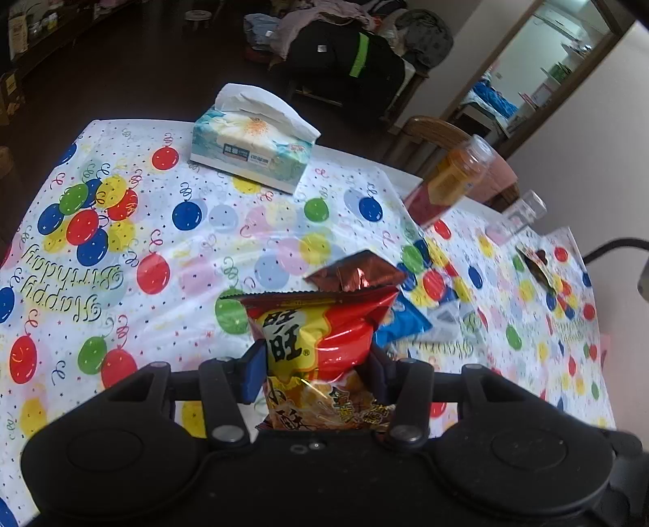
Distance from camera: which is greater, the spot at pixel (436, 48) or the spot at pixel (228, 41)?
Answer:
The spot at pixel (228, 41).
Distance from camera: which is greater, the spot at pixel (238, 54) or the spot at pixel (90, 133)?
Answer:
The spot at pixel (238, 54).
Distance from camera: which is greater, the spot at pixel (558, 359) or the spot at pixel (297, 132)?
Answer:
The spot at pixel (558, 359).
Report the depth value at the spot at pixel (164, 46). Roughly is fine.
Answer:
About 1.6 meters.
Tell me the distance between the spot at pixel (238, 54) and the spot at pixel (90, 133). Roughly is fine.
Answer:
About 2.2 meters.
